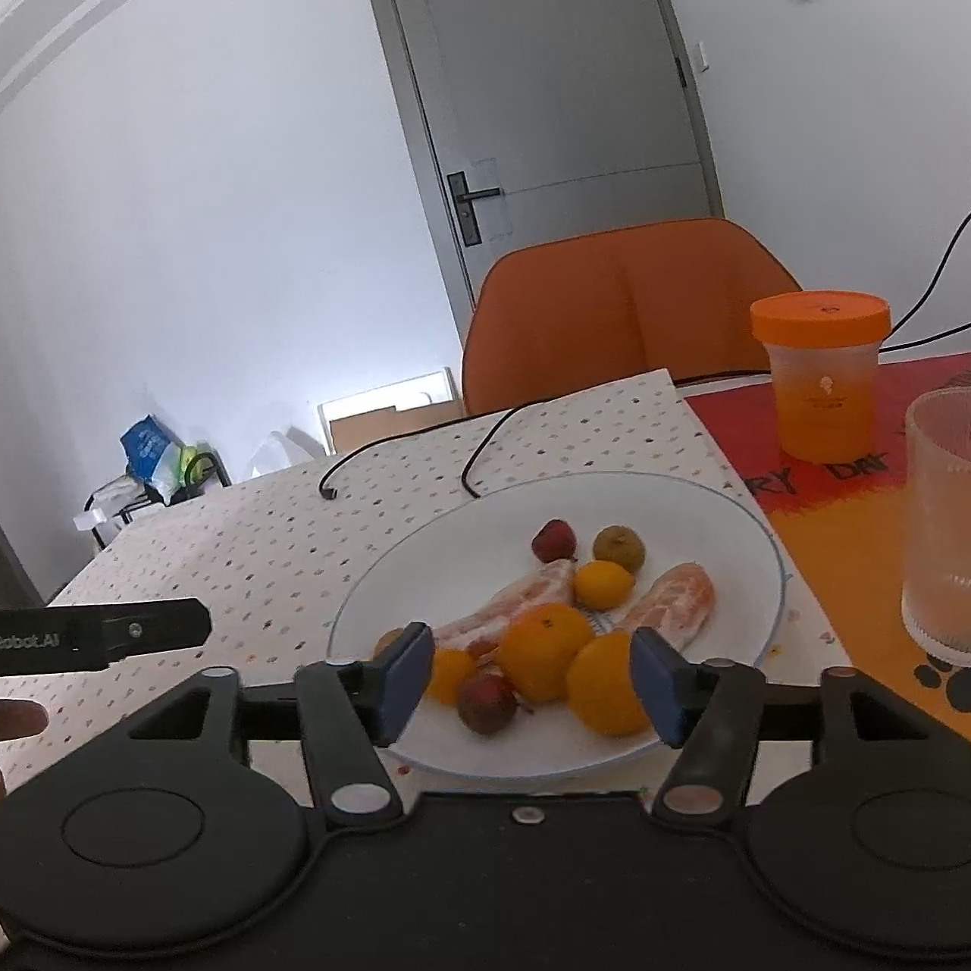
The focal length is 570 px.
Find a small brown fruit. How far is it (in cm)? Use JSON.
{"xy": [619, 545], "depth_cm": 28.3}
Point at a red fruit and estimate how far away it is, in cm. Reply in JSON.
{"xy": [484, 700], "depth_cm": 21.4}
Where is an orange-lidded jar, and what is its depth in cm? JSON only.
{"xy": [822, 340], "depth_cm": 31.3}
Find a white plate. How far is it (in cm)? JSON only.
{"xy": [455, 562], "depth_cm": 31.6}
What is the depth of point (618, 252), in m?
0.737
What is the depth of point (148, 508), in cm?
182.0
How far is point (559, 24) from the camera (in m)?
1.248
